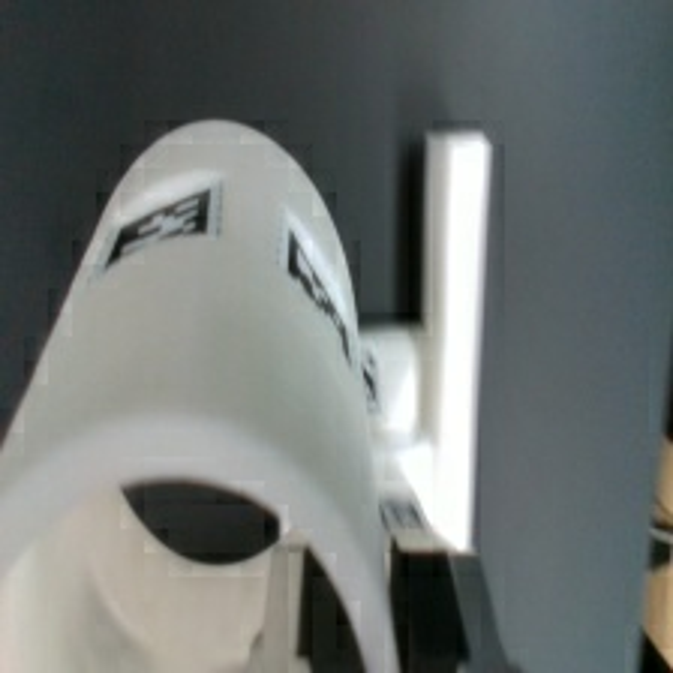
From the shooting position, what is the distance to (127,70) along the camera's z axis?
0.774 feet

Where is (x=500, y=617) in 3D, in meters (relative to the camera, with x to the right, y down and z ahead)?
(0.113, 0.114, 0.337)

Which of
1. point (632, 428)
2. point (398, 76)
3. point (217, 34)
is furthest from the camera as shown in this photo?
point (632, 428)

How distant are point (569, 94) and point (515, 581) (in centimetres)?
18.6

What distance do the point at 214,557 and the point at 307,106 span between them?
15.9 centimetres

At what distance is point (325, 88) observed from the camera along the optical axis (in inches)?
10.09

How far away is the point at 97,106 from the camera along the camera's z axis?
0.774ft

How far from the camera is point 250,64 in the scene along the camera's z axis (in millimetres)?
247

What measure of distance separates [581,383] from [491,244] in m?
0.090

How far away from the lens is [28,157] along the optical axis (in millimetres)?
233

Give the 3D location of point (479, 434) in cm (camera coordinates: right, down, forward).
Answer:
(9.0, 3.8, 31.0)

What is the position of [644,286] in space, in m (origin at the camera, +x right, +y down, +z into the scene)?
(0.202, -0.017, 0.318)

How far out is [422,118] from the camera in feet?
0.884

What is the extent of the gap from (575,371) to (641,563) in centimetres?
11.4

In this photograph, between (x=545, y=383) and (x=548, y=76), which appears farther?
(x=545, y=383)

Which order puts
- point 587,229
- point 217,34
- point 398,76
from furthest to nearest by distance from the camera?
point 587,229, point 398,76, point 217,34

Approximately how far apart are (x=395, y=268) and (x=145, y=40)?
0.488 ft

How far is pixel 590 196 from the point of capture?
29.9 cm

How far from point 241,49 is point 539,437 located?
0.765ft

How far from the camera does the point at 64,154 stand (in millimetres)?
236

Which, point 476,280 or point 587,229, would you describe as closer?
point 476,280

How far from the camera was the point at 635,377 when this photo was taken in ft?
1.077

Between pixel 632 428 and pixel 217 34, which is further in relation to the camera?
pixel 632 428
